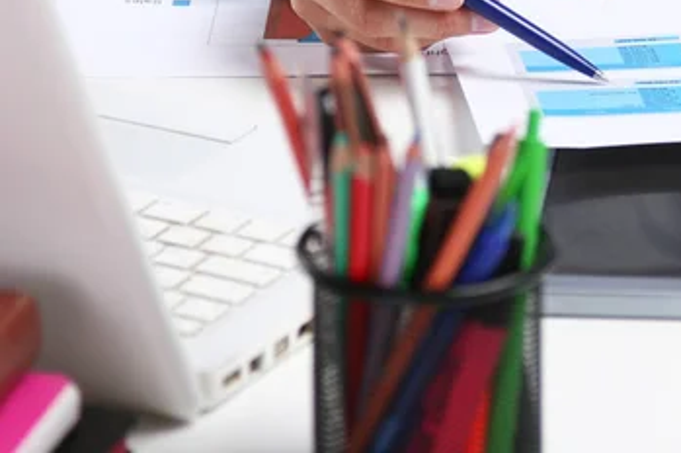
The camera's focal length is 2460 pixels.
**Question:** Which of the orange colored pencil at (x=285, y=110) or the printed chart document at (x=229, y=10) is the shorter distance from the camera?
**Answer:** The orange colored pencil

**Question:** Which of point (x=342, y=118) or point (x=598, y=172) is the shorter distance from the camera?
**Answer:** Point (x=342, y=118)

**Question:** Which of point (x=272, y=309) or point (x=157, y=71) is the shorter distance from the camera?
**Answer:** Point (x=272, y=309)

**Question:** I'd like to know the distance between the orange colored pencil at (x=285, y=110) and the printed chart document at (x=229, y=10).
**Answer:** 451 mm

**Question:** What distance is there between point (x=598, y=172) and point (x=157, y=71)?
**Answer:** 244 mm

